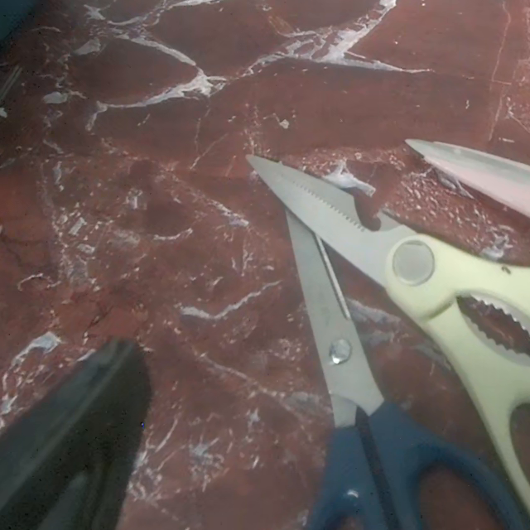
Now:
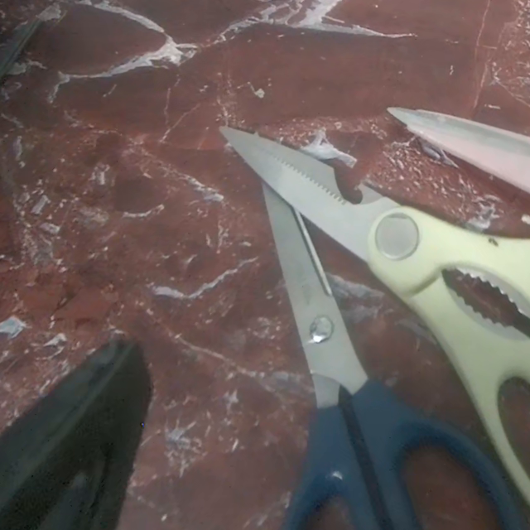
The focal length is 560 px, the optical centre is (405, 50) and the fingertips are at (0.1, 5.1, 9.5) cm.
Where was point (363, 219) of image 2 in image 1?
[381, 245]
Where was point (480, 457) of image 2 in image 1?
[492, 479]
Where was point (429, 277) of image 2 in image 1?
[444, 303]
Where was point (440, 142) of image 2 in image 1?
[455, 173]
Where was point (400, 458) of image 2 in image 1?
[414, 478]
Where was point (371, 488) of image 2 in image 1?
[386, 507]
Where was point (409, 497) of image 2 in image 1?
[422, 517]
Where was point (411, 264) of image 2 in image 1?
[427, 290]
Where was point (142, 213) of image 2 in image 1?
[172, 236]
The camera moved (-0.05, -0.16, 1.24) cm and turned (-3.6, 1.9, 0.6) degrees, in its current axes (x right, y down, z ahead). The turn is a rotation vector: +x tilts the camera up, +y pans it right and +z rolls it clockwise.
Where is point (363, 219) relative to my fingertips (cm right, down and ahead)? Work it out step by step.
In image 1: (381, 245)
Lens distortion: small, but non-square pixels can throw off triangulation
Estimated depth ≈ 20.4 cm
Right of the camera ≈ -1.5 cm
Down from the camera ≈ 5.7 cm
From the fingertips = (right, down, depth) - fingertips = (-1.5, 5.7, 20.4) - (0.1, 5.1, 9.5) = (-1.6, 0.6, 10.9) cm
Between the fingers? no
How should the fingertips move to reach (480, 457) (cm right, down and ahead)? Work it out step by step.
In image 1: (492, 479)
Lens distortion: small
Corrected for the turn = (492, 479) rotated by (3.6, -1.9, -0.6) degrees = (474, 423)
Shift in y = 423 - 457 = -34 px
Pixels from centre = 423 - 50 = 373 px
Depth = (focal length × move down - pixels from centre × move ahead) / shift = (560 × (-0.16) - 373 × 1.24) / (-34) = (-89.6 - 462.52) / (-34) = -552.12 / (-34) = 16.2 cm
Right of the camera ≈ 2.2 cm
Down from the camera ≈ 11.0 cm
From the fingertips = (right, down, depth) - fingertips = (2.2, 11.0, 16.2) - (0.1, 5.1, 9.5) = (2.1, 5.9, 6.7) cm
Between the fingers? no
